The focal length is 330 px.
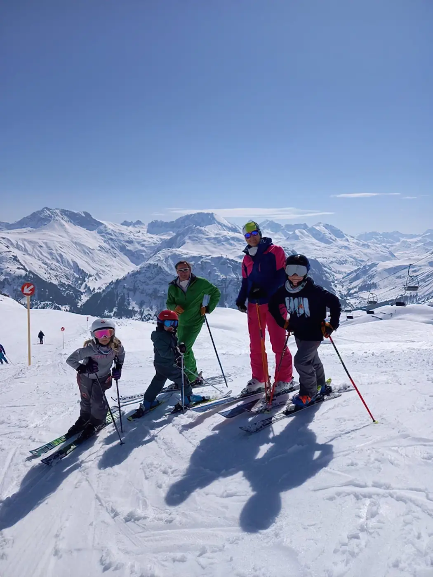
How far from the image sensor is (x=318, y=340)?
224 inches

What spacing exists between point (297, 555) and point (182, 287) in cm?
564

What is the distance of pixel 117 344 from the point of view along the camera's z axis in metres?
6.41

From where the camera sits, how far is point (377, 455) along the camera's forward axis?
4.35 metres

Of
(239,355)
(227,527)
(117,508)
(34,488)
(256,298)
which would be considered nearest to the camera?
(227,527)

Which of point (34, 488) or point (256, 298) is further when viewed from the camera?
point (256, 298)

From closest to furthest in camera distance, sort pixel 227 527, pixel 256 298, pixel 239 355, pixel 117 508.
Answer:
pixel 227 527 → pixel 117 508 → pixel 256 298 → pixel 239 355

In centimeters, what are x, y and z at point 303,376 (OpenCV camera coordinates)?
(153, 154, 587)

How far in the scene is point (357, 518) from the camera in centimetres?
339

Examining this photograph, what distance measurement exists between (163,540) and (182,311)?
15.5 ft

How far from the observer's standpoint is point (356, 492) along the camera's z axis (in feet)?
12.3

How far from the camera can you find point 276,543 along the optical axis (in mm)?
3307

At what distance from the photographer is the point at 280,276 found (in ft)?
22.0

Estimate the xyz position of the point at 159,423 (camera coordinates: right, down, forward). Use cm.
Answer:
(-112, 266, 659)

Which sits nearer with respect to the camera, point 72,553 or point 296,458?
point 72,553

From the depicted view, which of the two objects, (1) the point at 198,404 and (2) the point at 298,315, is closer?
(2) the point at 298,315

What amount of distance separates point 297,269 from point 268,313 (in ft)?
4.84

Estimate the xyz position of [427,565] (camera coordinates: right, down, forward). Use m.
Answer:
(1.73, 2.27, 2.74)

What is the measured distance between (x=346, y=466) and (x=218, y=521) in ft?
5.72

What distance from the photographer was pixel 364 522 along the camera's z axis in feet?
10.9

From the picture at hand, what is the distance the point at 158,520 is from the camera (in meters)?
3.99

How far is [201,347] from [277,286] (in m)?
14.2

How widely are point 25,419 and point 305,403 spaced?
6456mm
